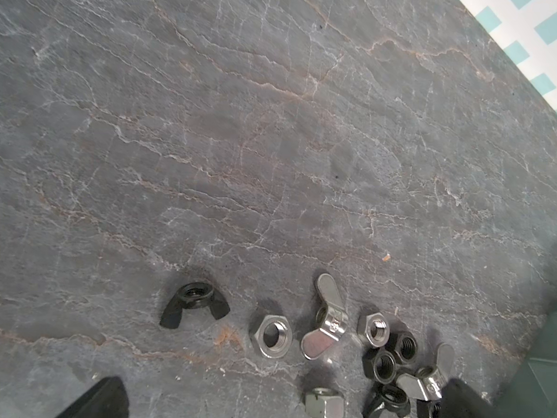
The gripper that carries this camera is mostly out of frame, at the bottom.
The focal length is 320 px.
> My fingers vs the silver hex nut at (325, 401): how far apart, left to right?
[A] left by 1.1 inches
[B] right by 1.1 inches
B
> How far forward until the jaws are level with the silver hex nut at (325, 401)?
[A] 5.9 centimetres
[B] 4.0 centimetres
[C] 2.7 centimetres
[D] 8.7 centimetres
A
